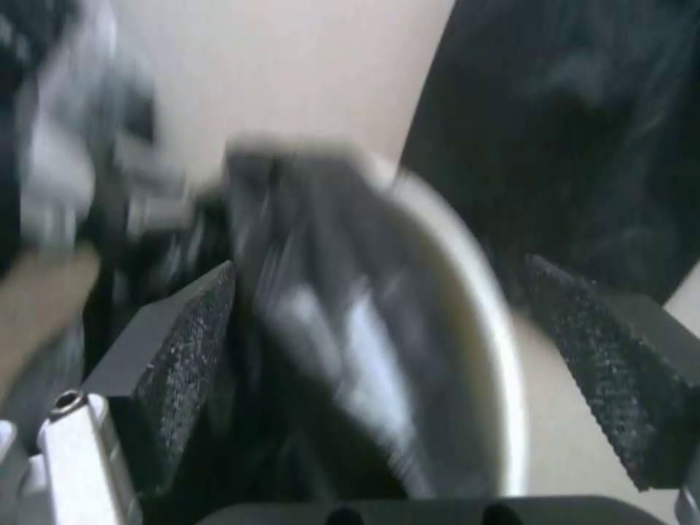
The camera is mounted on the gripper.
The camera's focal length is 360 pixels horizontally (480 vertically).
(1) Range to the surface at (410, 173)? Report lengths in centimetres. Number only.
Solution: 43.7
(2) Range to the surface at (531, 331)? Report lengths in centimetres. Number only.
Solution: 44.6
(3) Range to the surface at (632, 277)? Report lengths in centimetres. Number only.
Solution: 36.6
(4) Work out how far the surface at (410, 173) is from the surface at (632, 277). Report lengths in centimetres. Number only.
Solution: 24.9
